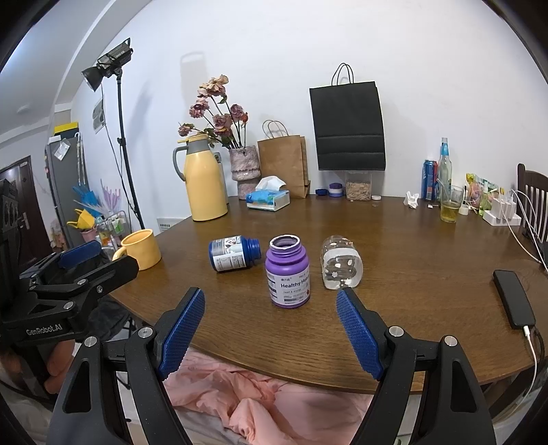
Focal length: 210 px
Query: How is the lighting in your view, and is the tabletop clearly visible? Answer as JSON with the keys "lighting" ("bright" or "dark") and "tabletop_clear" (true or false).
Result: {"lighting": "bright", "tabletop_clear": true}
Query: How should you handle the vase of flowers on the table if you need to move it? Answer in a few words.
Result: Grip the vase gently, keep it upright
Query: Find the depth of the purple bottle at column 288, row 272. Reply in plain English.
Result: Somewhere near 0.264 metres.
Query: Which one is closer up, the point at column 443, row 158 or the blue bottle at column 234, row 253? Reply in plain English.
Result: It looks like the blue bottle at column 234, row 253 is nearer.
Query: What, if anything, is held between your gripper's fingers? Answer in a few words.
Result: Nothing; the fingers are empty
